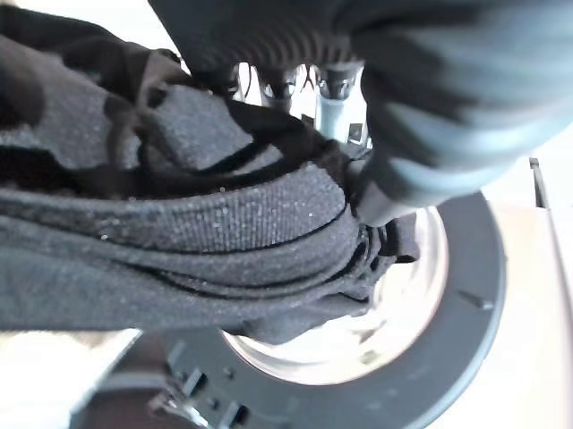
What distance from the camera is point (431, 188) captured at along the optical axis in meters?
0.072

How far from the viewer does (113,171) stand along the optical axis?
0.239ft

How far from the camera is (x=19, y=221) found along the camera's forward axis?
0.064 meters

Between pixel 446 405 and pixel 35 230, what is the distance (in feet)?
0.979

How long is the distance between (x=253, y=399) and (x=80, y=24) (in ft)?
0.975

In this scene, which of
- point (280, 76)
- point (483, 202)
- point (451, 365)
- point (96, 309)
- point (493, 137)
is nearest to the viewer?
point (493, 137)

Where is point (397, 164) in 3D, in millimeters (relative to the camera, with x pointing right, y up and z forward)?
(26, 17, 71)

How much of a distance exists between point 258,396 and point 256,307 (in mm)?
234

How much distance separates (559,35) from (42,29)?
0.417 feet

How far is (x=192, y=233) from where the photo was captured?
2.92 inches

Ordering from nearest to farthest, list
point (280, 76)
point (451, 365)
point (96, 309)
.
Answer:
1. point (96, 309)
2. point (280, 76)
3. point (451, 365)

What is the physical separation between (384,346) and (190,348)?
0.643 feet

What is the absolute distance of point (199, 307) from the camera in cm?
8.2

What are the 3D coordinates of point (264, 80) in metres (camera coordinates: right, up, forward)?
(-0.012, 0.059, 0.109)

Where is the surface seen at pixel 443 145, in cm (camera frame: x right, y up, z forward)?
(3.2, 1.8, 5.9)

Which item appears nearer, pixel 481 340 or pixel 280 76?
pixel 280 76

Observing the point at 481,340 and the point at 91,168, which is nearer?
the point at 91,168

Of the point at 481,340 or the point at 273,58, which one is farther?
the point at 481,340

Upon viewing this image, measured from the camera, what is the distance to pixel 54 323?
7.5 cm

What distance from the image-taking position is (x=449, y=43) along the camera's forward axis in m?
0.044

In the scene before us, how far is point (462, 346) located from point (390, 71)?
0.909ft

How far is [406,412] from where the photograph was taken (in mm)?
242

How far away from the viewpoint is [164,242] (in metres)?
0.074
